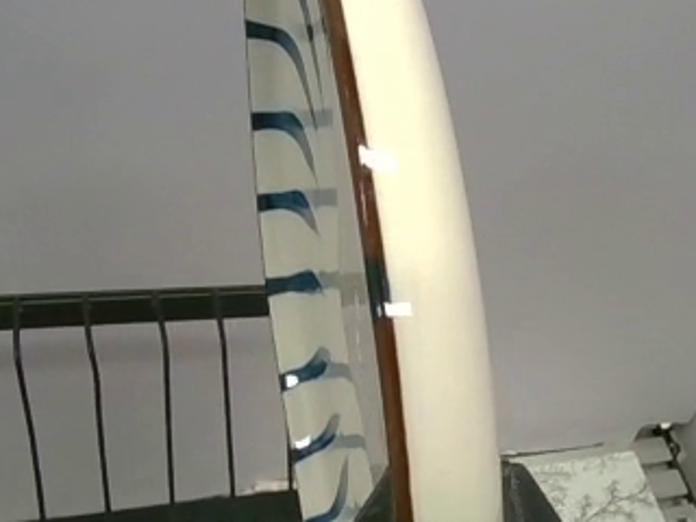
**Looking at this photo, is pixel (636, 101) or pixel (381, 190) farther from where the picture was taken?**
Probably pixel (636, 101).

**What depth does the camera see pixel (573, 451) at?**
Depth: 0.596 m.

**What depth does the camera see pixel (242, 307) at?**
Pixel (242, 307) sits about 0.333 m away.

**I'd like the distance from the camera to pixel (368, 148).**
Roughly 0.097 m from the viewpoint.

